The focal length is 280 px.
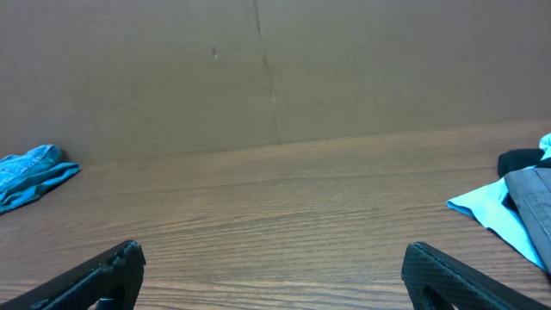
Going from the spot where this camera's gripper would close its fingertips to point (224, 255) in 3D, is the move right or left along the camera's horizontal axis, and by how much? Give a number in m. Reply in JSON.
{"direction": "left", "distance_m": 0.062}

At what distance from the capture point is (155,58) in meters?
0.59

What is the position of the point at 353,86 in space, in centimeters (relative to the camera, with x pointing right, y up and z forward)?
(16.2, 13.5, 56.1)

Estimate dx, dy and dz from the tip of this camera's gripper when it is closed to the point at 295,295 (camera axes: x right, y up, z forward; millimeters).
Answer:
(24, -111, 191)

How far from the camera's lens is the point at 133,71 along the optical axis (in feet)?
1.99

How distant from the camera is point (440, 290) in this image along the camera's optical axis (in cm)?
7.5

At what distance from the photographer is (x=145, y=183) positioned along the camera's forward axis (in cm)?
58.6

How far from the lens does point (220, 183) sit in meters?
0.53

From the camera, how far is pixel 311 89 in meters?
0.57

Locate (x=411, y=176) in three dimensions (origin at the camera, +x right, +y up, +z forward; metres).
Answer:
(0.216, -0.036, 0.433)

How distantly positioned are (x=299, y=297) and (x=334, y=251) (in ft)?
0.24

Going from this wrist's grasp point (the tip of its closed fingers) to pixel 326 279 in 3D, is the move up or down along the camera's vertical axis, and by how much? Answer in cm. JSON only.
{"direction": "down", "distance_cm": 9.9}

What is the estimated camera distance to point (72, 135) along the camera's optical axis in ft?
2.34

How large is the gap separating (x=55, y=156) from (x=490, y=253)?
89.3 cm

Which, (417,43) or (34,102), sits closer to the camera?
(417,43)

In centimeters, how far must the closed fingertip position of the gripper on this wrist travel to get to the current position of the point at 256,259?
26.3

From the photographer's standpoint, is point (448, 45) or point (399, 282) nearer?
point (399, 282)

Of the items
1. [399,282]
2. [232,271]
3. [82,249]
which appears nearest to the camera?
[399,282]

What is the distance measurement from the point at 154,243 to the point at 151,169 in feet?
0.93

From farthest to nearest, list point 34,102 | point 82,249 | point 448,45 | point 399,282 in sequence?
point 34,102
point 448,45
point 82,249
point 399,282

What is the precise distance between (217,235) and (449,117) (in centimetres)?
50.6

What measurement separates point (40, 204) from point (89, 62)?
324mm

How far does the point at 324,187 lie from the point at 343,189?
3.2 centimetres

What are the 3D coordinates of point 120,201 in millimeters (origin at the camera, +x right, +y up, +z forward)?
(-295, -93, 536)

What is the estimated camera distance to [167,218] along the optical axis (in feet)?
1.50

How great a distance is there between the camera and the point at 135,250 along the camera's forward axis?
0.09 meters
